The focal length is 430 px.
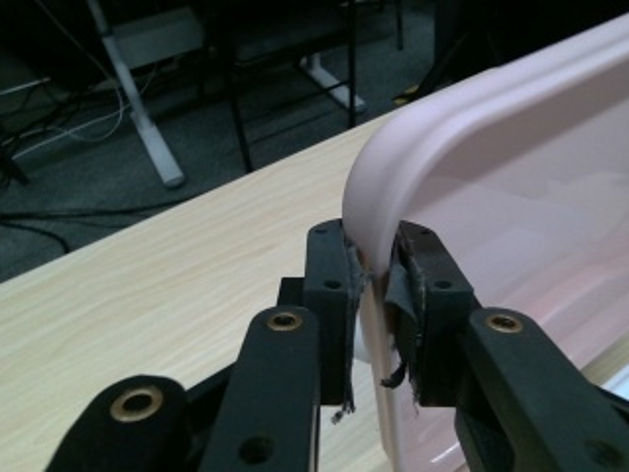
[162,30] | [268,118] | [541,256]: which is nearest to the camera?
[541,256]

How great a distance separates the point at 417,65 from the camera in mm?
1849

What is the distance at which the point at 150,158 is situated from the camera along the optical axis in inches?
61.83

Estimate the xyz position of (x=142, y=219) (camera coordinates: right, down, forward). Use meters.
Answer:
(-0.544, -0.053, 1.376)

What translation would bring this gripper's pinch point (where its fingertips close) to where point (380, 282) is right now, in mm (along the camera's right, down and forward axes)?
(2, 4, -10)

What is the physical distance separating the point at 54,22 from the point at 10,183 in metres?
0.58

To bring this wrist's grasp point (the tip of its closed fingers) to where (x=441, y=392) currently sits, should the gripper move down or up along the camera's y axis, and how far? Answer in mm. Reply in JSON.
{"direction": "down", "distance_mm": 22}

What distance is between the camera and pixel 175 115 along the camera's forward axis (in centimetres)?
174.6

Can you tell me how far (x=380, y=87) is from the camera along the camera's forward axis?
1752 millimetres

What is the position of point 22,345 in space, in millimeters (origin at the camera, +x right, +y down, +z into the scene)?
(-256, 96, 383)

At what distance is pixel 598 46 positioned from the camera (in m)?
0.12

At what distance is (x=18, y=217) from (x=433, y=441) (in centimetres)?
160.7

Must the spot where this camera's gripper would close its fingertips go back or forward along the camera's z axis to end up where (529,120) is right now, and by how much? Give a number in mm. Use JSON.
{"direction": "forward", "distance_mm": 37}

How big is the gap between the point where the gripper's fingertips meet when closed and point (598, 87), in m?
0.12

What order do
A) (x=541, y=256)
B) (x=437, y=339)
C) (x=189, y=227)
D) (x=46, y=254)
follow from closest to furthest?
(x=437, y=339)
(x=541, y=256)
(x=189, y=227)
(x=46, y=254)

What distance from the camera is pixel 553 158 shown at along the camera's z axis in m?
0.17

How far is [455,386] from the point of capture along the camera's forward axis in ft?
0.26

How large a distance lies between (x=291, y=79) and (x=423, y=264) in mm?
1905

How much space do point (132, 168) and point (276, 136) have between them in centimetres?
52.4

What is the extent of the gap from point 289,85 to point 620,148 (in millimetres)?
1766

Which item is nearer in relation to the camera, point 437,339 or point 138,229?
point 437,339

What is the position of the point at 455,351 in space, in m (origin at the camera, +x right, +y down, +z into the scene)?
(0.026, 0.021, 0.077)

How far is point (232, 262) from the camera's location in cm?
42.4

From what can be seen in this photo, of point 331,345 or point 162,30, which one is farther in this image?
point 162,30

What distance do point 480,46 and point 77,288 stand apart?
138.5cm

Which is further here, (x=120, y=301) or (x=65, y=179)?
(x=65, y=179)

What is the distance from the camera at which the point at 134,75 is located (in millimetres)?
1748
